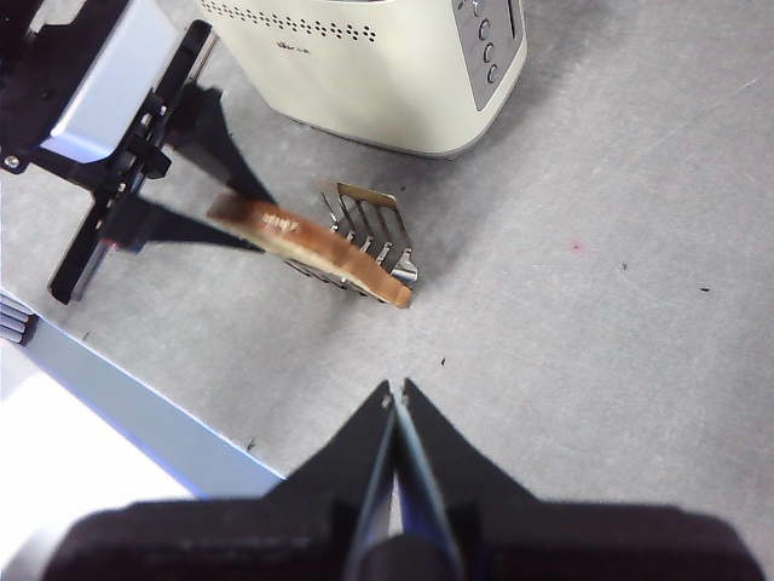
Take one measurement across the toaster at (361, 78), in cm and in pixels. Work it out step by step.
Physical size ≈ 23.5 cm
Edge pixels: (249, 78), (517, 78)
Apparent size = 517 - 249 = 268 px
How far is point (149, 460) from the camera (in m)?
0.446
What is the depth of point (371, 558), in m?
0.067
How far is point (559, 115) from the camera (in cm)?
46.5
